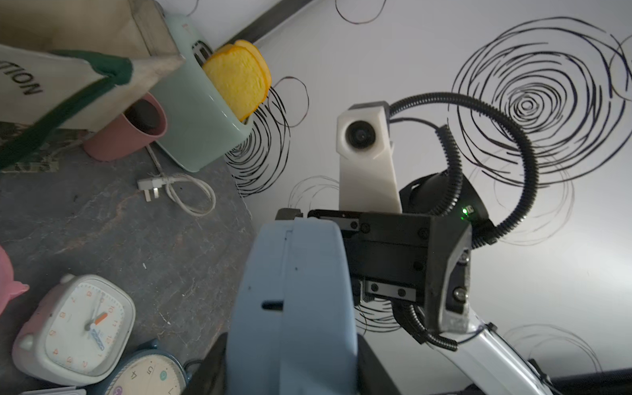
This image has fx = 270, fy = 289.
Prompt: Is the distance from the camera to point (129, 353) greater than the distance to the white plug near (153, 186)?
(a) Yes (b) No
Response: b

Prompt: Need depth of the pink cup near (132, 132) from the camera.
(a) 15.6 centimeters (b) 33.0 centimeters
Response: b

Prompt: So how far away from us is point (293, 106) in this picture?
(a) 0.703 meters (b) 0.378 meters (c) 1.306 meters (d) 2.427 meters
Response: a

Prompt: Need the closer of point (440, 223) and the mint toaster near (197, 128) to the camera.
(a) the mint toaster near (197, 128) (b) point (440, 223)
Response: b

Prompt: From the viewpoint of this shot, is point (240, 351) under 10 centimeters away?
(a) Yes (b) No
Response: a

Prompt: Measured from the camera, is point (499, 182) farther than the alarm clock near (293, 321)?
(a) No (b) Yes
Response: b

